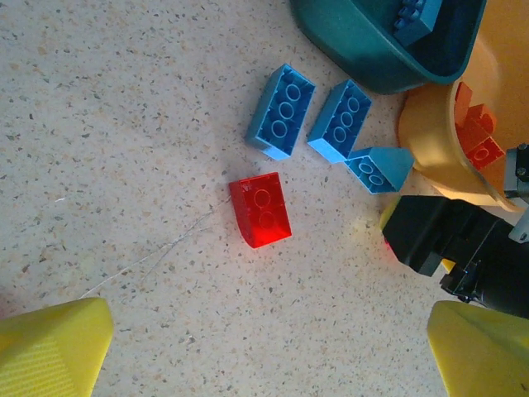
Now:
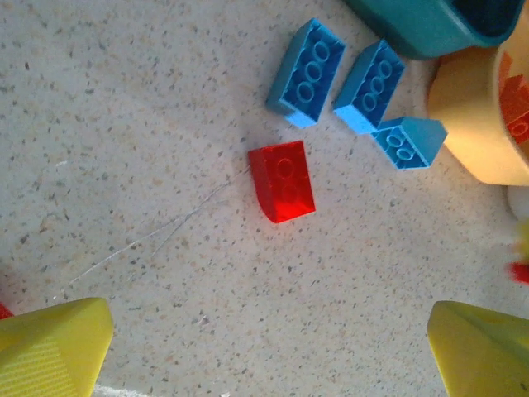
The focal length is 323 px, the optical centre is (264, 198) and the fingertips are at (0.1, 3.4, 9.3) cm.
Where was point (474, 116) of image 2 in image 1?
[437, 144]
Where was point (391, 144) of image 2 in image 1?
[363, 171]
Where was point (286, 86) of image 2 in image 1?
[261, 125]
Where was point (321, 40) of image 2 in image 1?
[293, 83]
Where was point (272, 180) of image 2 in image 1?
[250, 209]
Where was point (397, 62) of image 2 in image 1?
[364, 98]
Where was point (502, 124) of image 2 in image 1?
[461, 151]
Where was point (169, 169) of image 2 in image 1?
[156, 202]
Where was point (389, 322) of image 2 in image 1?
[370, 338]
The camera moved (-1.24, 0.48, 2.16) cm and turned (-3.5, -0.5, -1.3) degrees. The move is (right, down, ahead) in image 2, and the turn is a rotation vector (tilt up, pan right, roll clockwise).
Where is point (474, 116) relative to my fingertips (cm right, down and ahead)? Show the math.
Match in image 1: (437, 144)
Lens distortion: small
With the camera's turn undone = (437, 144) rotated by (3.5, 0.5, 1.3) degrees = (444, 127)
Shift in x = 444 − 474 = -30 px
Pixels from centre = 444 − 264 = 180 px
Depth = (focal length × move right − pixels from centre × move ahead) ÷ shift = (323 × (-1.24) − 180 × 2.16) ÷ (-30) = (-400.52 − 388.8) ÷ (-30) = -789.32 ÷ (-30) = 26.3 cm
Right of the camera ≈ 17.4 cm
Down from the camera ≈ -6.8 cm
From the fingertips = (right, down, depth) − fingertips = (17.4, -6.8, 26.3) − (0.1, 3.4, 9.3) = (17.3, -10.2, 17.0) cm
Between the fingers? no
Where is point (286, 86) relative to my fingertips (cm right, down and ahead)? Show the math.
Match in image 1: (261, 125)
Lens distortion: small
With the camera's turn undone = (261, 125) rotated by (3.5, 0.5, 1.3) degrees = (266, 104)
Shift in x = 266 − 286 = -20 px
Pixels from centre = 266 − 264 = 2 px
Depth = (focal length × move right − pixels from centre × move ahead) ÷ shift = (323 × (-1.24) − 2 × 2.16) ÷ (-20) = (-400.52 − 4.32) ÷ (-20) = -404.84 ÷ (-20) = 20.2 cm
Right of the camera = (x − centre x) × depth ÷ focal length = (286 − 264) × 20.2 ÷ 323 = 1.4 cm
Down from the camera = (y − centre y) × depth ÷ focal length = (86 − 198) × 20.2 ÷ 323 = -7.0 cm
From the fingertips = (right, down, depth) − fingertips = (1.4, -7.0, 20.2) − (0.1, 3.4, 9.3) = (1.3, -10.4, 10.9) cm
Between the fingers? no
